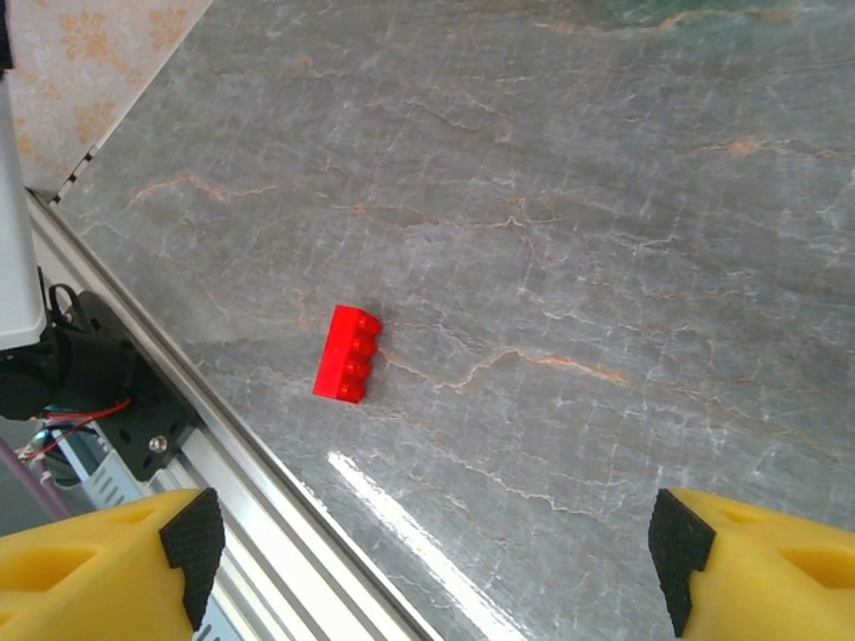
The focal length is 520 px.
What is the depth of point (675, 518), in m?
0.085
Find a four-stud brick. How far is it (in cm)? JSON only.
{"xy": [346, 353], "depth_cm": 35.2}
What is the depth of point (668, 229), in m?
0.332
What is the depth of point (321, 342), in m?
0.398
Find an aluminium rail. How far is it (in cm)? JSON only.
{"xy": [254, 454], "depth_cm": 39.3}
